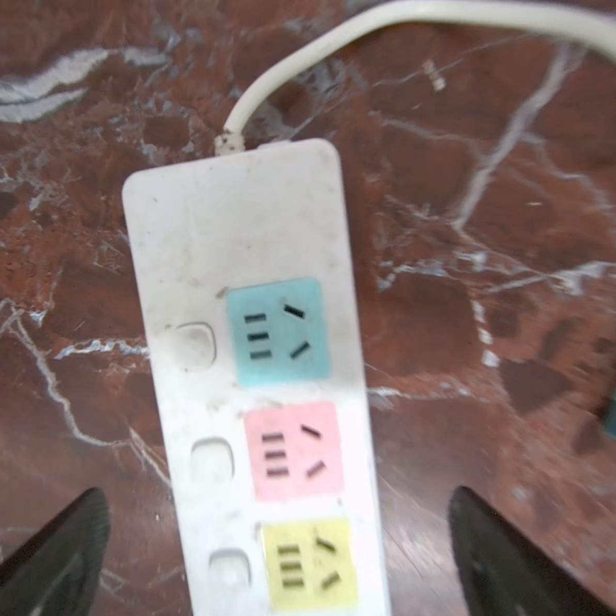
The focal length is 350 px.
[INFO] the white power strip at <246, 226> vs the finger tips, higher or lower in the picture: Higher.
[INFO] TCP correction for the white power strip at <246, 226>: 1.0 cm to the left; 5.7 cm up.
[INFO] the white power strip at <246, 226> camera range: 12.3 cm.
